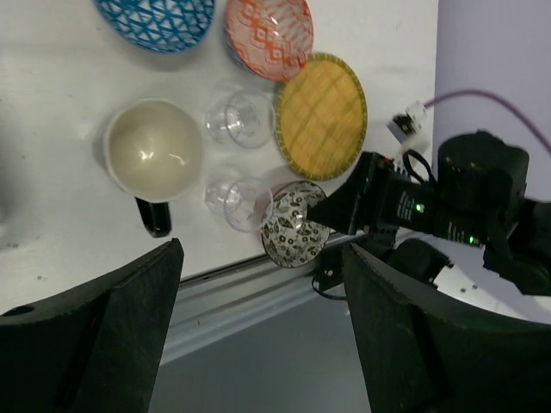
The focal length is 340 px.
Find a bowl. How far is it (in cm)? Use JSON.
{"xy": [270, 32], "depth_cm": 41.5}
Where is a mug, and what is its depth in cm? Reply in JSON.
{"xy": [151, 144], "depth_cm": 28.7}
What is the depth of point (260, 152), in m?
0.46
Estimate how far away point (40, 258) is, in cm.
33.0
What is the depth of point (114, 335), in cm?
8.9
